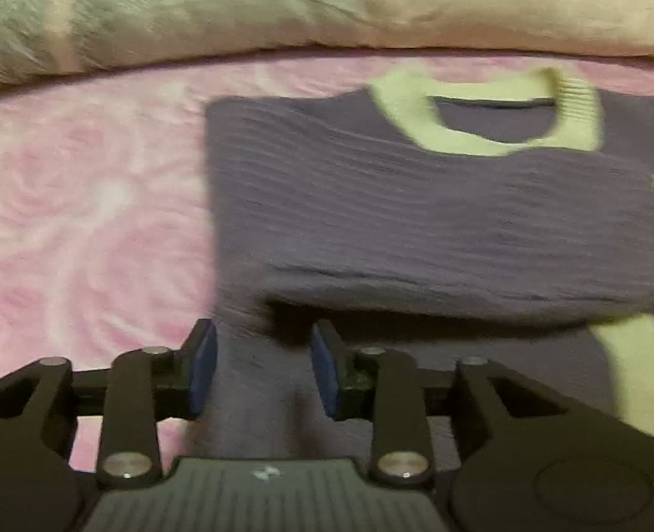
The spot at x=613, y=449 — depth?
Roughly 6.2 cm.

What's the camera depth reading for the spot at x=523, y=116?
Roughly 33.2 cm.

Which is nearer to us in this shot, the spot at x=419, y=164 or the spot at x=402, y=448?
The spot at x=402, y=448.

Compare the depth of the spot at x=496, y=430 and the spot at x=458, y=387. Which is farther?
The spot at x=458, y=387.

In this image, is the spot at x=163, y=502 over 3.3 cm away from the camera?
Yes.

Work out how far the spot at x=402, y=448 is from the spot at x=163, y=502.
Roughly 3.7 cm.

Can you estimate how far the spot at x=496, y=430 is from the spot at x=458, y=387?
Roughly 2.3 cm.

